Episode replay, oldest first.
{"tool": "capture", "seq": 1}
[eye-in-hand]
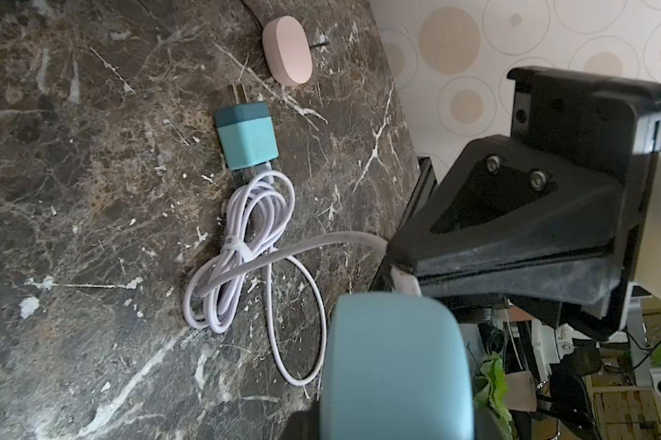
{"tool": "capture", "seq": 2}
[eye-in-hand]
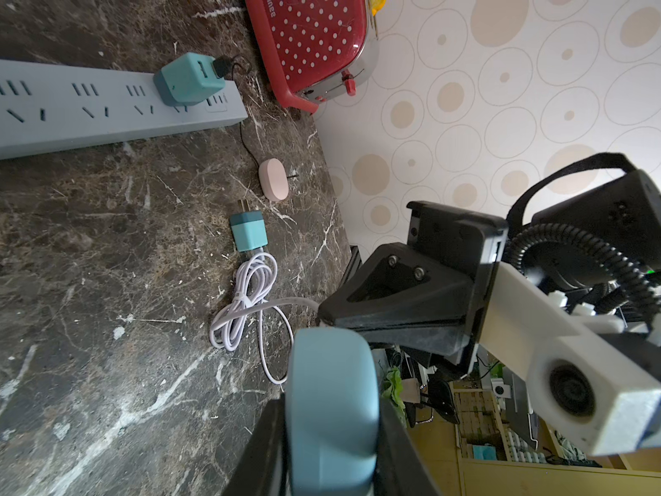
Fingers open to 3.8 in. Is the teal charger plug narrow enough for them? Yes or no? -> yes
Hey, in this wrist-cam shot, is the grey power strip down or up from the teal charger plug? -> up
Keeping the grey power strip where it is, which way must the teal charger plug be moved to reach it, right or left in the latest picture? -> left
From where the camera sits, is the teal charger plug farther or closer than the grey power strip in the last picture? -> farther
